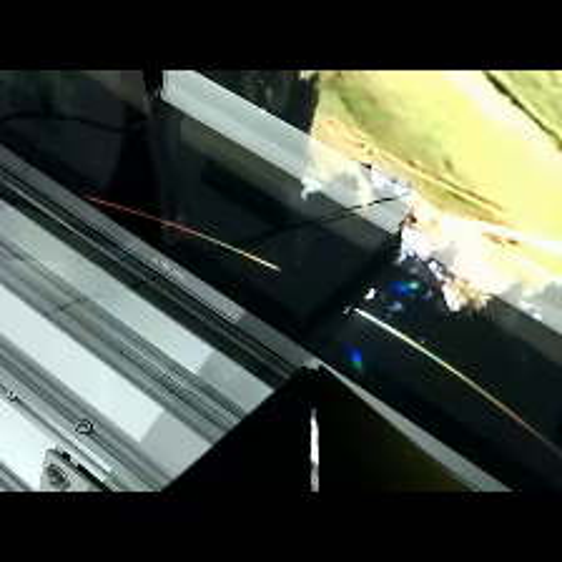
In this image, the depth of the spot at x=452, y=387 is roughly 22.9 cm.
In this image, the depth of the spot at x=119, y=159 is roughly 25.9 cm.
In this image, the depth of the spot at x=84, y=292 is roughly 28.8 cm.
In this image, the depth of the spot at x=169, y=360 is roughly 27.9 cm.
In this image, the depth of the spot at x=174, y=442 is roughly 29.8 cm.
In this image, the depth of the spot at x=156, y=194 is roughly 25.7 cm.
